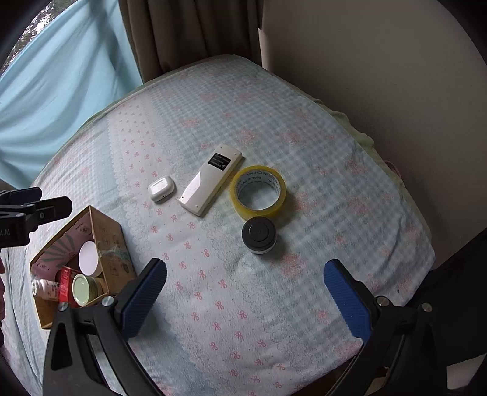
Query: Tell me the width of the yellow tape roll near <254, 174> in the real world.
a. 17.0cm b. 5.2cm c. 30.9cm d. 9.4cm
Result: d.
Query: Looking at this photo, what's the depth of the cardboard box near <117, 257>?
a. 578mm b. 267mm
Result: b.
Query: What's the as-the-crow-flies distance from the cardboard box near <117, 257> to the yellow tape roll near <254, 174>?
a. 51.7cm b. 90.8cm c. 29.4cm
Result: c.
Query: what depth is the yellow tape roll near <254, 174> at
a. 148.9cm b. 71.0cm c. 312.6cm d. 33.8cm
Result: d.
